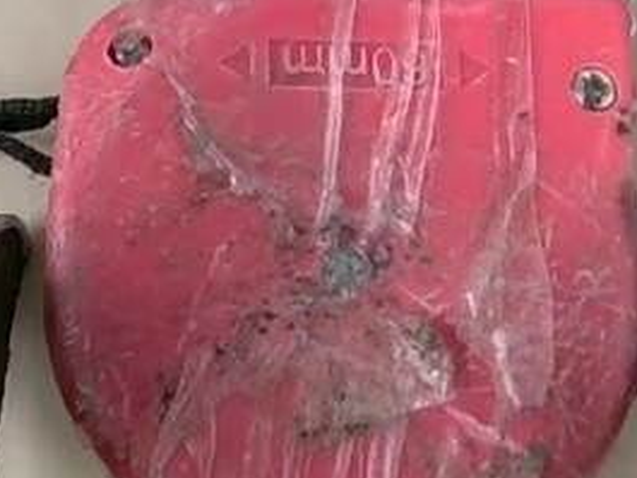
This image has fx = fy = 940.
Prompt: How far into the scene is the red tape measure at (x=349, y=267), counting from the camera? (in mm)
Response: It's about 88 mm away.

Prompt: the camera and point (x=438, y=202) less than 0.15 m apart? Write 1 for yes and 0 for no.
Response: 1

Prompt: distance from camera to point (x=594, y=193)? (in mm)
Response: The camera is 91 mm from point (x=594, y=193).

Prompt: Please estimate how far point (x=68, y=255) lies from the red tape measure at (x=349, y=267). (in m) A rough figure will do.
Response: About 0.03 m.

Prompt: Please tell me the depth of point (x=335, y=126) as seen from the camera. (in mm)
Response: Its depth is about 90 mm.

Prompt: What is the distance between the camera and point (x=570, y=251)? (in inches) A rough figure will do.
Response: It's roughly 4 in from the lens.

